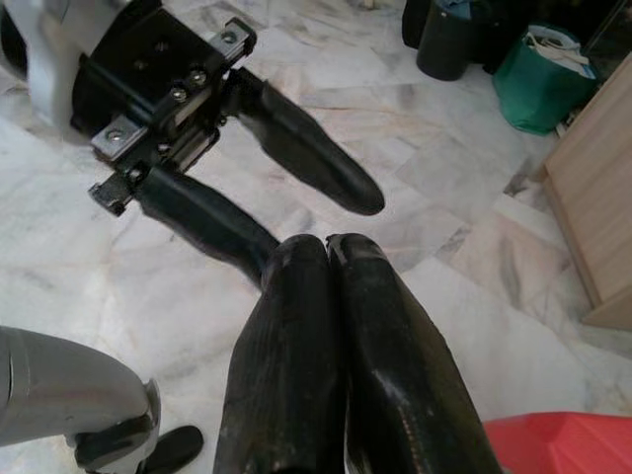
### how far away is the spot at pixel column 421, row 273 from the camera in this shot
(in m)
1.097

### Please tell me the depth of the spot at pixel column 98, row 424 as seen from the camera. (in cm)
45.6

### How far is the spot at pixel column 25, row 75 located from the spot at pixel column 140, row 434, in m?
0.493

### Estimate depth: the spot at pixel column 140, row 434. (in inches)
19.8

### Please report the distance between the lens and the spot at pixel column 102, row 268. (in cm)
96.8

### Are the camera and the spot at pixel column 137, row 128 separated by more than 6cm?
yes

